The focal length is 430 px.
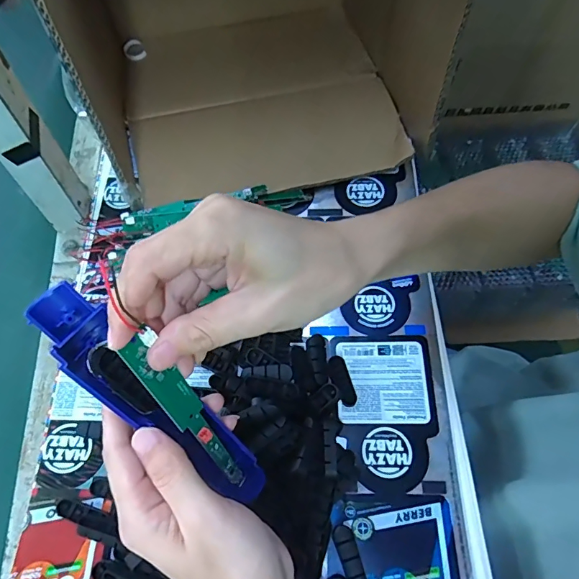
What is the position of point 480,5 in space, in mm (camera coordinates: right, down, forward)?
(346, -514, 822)

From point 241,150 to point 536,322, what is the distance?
2.346ft

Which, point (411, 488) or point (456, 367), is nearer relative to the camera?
point (411, 488)

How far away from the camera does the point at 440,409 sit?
398 millimetres

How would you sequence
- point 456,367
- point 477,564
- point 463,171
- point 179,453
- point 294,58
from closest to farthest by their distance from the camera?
point 179,453 < point 477,564 < point 456,367 < point 294,58 < point 463,171

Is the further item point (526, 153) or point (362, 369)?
point (526, 153)

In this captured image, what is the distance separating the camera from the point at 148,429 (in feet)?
0.764

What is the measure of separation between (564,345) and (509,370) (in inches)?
20.97

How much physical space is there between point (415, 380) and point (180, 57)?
2.267 ft

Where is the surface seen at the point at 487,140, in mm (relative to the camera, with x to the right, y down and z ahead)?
(454, -340, 1026)

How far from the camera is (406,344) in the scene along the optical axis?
0.426m

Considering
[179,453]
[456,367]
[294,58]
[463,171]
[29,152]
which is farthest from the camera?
[463,171]

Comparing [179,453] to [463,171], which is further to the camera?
[463,171]

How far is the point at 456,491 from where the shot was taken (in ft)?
1.202

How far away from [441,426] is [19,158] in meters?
0.461

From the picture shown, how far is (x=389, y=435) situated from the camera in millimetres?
390

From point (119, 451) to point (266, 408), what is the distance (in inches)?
5.56

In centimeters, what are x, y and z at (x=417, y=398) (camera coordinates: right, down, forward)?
(11.9, 10.2, 40.3)

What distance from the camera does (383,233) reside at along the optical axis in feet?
0.799

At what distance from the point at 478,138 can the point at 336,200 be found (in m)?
0.690

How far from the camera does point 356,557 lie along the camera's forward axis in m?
0.338

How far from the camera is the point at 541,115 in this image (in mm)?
1022

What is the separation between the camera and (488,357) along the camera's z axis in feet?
1.953
